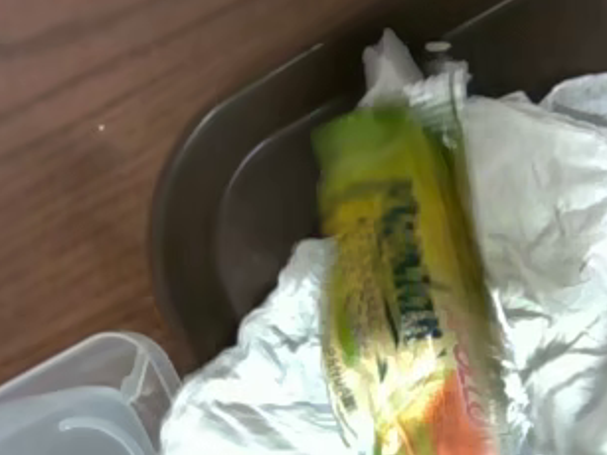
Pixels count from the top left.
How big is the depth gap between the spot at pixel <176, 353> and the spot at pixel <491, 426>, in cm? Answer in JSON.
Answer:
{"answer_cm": 6.3}
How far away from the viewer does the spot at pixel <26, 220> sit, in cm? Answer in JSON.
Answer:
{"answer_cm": 23.6}
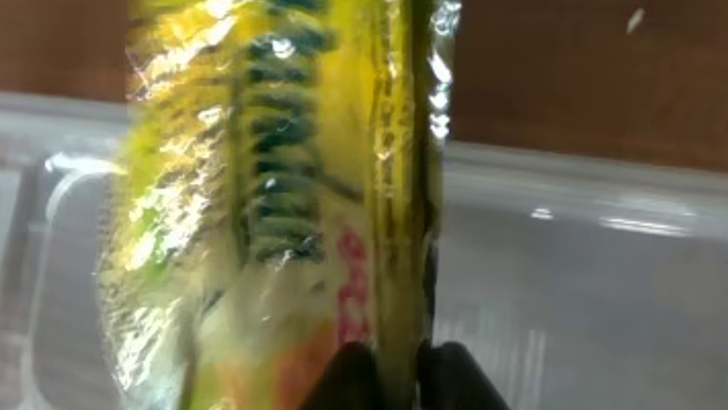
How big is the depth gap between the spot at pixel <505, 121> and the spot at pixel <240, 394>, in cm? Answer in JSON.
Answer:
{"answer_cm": 12.7}
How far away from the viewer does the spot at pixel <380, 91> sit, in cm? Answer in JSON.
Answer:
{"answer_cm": 9.2}
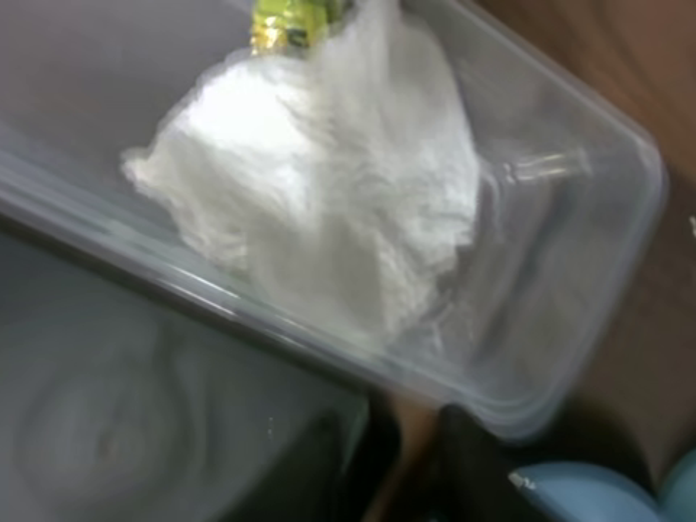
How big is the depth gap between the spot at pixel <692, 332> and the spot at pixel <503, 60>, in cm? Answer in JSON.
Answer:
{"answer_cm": 12.6}
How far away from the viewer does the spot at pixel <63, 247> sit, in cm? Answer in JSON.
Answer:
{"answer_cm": 24.4}
